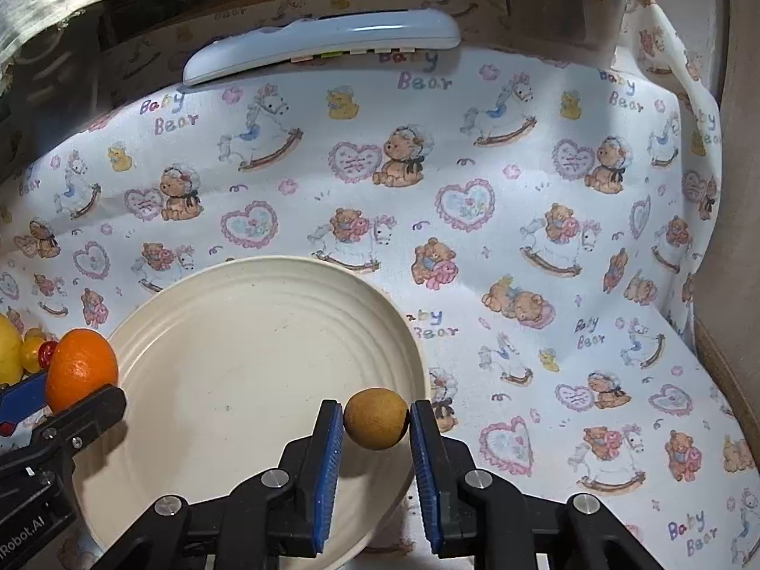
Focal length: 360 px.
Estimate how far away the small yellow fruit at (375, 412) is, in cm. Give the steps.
Real size ≈ 2.2 cm
Edge pixels: (371, 450), (378, 388)
Size in pixels = sqrt((378 - 371)^2 + (450 - 388)^2) = 62 px
Depth = focal length * real size / size in pixels = 360 * 2.2 / 62 = 12.8 cm
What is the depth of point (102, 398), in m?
0.122
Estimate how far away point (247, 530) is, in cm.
6.1
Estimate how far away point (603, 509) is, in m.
0.060
